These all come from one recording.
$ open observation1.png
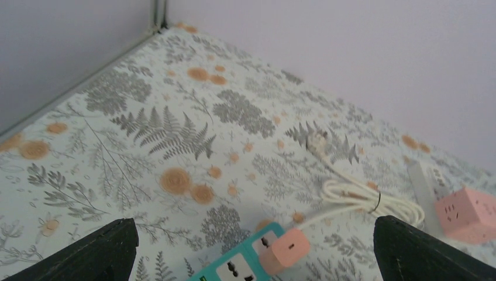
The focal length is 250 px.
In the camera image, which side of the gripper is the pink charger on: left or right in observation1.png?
Right.
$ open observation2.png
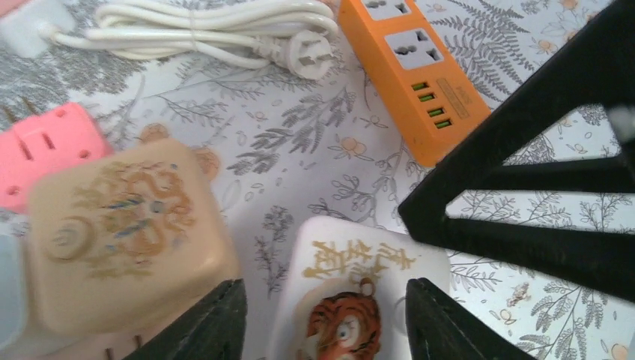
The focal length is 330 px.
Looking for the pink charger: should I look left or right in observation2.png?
Left.
